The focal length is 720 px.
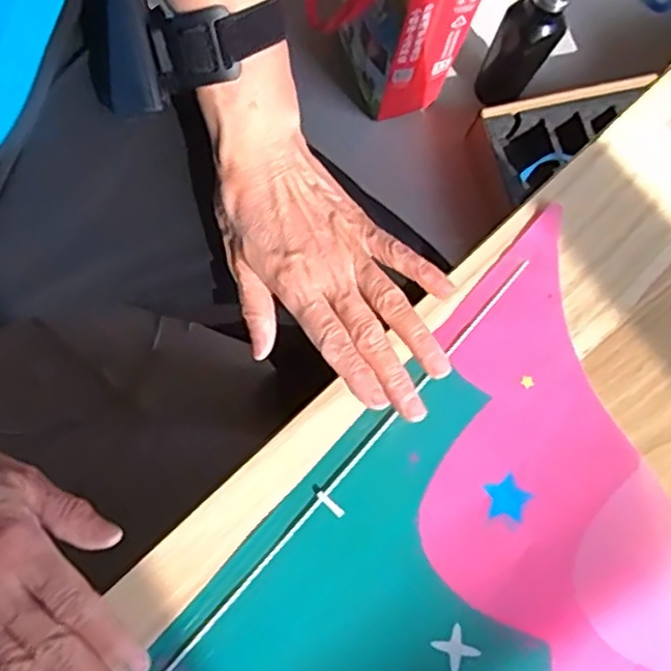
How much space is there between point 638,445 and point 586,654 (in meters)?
0.118

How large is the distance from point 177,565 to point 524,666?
0.186 meters

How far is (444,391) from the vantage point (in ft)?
1.413

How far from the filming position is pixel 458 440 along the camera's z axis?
1.413 ft

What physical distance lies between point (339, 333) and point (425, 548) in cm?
12.9

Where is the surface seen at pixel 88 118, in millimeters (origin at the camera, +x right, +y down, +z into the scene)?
(-146, -128, 407)

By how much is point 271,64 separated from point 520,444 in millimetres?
254

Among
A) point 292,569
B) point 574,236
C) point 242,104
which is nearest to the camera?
point 242,104

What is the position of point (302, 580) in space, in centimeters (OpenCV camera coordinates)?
(-1.9, 13.4, 40.2)

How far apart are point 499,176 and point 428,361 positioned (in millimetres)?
678

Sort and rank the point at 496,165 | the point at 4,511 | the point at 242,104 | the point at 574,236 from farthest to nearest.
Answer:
1. the point at 496,165
2. the point at 574,236
3. the point at 242,104
4. the point at 4,511

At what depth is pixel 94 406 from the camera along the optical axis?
86.5cm

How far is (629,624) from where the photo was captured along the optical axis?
1.291 ft

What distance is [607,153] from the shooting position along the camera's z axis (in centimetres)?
47.9

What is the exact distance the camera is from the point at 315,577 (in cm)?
40.2

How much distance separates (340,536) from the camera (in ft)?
1.332

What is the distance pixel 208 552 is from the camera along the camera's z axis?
0.395 metres

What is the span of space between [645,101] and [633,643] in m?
0.332

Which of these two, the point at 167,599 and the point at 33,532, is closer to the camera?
the point at 33,532

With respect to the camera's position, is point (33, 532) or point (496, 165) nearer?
point (33, 532)

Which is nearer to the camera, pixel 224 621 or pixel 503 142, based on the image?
pixel 224 621

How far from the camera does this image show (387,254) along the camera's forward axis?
1.328 ft

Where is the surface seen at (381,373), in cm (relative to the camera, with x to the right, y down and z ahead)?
(2.3, 2.0, 38.9)
